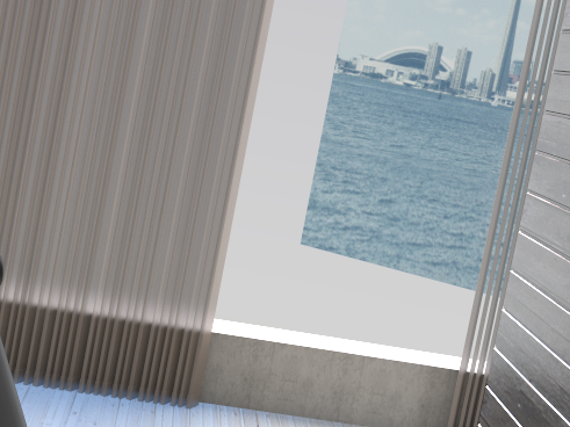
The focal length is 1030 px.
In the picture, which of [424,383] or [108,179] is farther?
[424,383]

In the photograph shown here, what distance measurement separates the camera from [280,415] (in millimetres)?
3789

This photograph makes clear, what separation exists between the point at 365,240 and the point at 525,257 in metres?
31.5

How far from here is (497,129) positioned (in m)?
32.4

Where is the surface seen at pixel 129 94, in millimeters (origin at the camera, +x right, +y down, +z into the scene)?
(-532, -408, 3521)

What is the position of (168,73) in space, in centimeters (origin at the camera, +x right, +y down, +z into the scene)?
(-40, -48, 352)

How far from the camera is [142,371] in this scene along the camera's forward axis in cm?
370

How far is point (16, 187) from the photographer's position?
3509 millimetres

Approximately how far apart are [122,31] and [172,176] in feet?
1.71

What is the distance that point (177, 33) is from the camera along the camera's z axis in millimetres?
3501

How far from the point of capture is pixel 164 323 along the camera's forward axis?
3.64 m

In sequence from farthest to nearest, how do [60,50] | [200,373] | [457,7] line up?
[457,7]
[200,373]
[60,50]

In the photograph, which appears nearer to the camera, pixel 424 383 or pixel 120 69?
pixel 120 69

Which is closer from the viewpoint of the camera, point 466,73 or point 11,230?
point 11,230

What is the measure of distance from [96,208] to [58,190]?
0.14 m

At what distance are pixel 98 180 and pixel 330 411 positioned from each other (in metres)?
1.20

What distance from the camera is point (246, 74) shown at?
11.6 feet

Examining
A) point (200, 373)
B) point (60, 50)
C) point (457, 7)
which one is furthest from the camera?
point (457, 7)

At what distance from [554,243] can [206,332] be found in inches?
52.2

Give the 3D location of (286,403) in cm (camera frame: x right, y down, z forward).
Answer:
(1, 69, 381)

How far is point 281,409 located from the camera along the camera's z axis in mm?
3808

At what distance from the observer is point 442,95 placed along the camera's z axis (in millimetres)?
33077

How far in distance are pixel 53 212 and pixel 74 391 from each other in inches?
24.9
